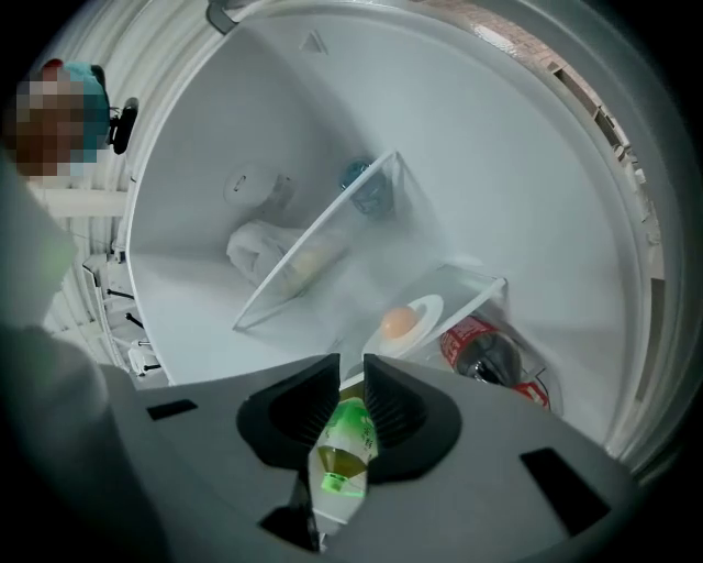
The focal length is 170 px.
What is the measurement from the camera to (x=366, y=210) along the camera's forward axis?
327mm

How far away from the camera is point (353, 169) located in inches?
9.77

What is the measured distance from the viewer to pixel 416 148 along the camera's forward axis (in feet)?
0.437

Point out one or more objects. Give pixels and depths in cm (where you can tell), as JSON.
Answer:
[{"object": "green bottle", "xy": [343, 440]}, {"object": "fridge", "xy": [439, 132], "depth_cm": 9.1}]

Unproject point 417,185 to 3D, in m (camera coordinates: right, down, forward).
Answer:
(0.088, -0.123, 0.196)

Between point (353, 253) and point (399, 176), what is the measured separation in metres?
0.276

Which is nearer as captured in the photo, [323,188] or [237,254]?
[237,254]

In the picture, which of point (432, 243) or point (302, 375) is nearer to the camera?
point (302, 375)

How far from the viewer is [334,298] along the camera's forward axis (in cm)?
50.8

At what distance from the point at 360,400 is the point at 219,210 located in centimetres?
48.2

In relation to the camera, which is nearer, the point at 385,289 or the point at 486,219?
the point at 486,219

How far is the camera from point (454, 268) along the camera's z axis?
318 mm

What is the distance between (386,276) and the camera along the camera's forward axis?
0.463 metres

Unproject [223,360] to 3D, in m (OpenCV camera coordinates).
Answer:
(-0.224, 0.143, 0.230)

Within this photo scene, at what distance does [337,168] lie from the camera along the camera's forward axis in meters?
0.400

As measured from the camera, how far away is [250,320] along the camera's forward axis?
0.323 metres

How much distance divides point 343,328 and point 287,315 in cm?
18.4

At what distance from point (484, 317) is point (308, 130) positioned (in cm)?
49.5
